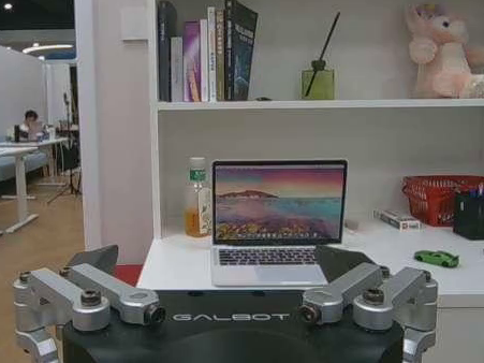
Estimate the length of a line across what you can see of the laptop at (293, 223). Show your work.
Physical span ≈ 29.4 cm
Edges: (214, 223), (342, 223)
Apparent span = 342 - 214 = 128 px
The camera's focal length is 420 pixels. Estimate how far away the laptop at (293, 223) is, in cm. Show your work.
Distance = focal length * physical span / apparent span = 420 * 29.4 / 128 = 96.5 cm
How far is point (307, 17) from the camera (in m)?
1.238
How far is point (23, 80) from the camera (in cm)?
469.4
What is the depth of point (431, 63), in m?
1.132
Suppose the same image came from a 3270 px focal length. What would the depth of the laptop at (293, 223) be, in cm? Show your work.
Distance = focal length * physical span / apparent span = 3270 * 29.4 / 128 = 751.1 cm
